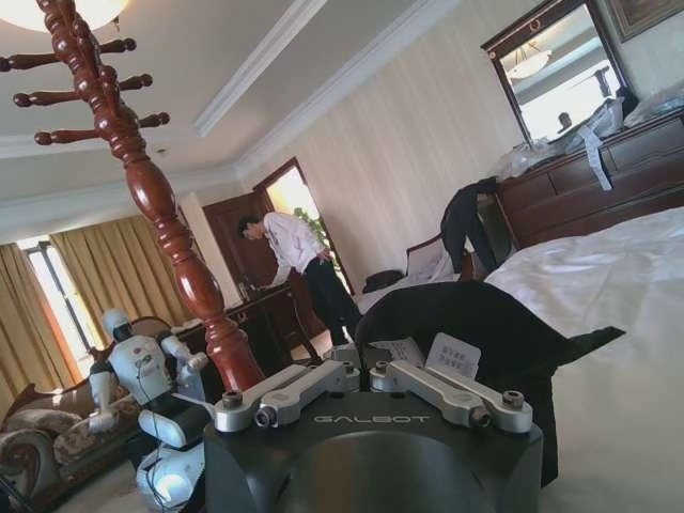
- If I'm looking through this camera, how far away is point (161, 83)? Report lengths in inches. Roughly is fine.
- About 127 in
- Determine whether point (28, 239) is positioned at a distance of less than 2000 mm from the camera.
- No
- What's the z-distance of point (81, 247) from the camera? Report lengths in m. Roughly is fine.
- About 4.80 m
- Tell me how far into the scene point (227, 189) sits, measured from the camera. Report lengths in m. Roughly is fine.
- About 5.42 m
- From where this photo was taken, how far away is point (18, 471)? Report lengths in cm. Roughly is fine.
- About 282 cm
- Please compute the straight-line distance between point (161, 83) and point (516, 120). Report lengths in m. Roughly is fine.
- About 2.74 m
